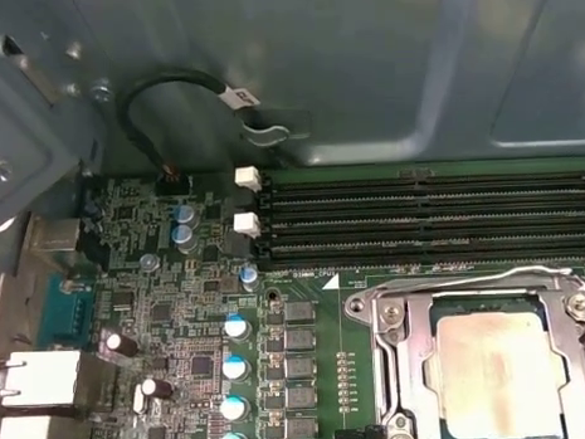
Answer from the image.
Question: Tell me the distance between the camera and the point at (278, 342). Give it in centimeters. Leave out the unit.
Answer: 18.2

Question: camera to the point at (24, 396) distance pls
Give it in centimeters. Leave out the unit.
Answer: 15.5

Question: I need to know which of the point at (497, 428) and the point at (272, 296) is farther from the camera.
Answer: point at (272, 296)

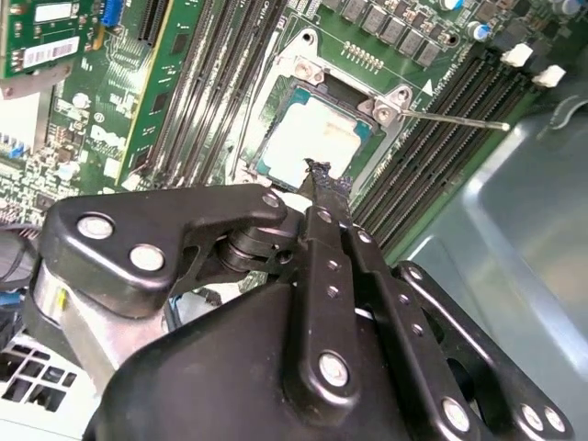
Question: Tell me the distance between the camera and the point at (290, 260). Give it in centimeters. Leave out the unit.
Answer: 11.1

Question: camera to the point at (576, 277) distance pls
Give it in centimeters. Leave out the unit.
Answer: 13.6

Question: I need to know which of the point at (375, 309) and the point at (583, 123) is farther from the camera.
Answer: point at (583, 123)

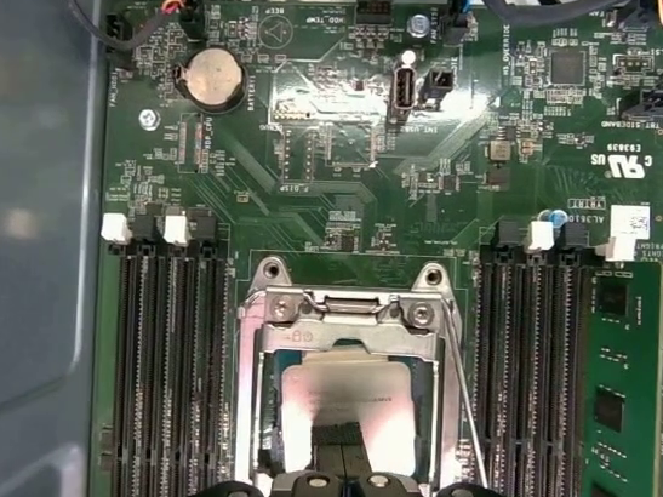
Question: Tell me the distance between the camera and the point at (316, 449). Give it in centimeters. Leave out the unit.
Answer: 14.2

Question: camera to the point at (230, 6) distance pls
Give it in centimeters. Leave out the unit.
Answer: 17.1

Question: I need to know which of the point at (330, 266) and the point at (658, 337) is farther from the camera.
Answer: point at (330, 266)

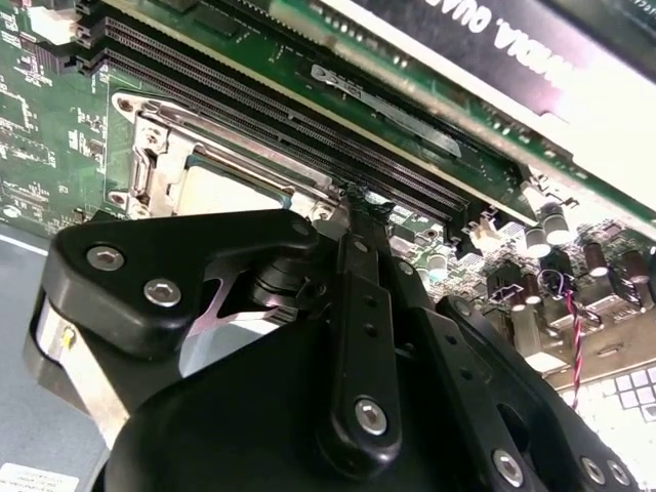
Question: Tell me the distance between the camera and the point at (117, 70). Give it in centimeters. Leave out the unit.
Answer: 13.4

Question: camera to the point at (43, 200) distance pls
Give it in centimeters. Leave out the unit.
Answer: 19.5

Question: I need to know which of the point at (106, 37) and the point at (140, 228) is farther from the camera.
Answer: point at (106, 37)

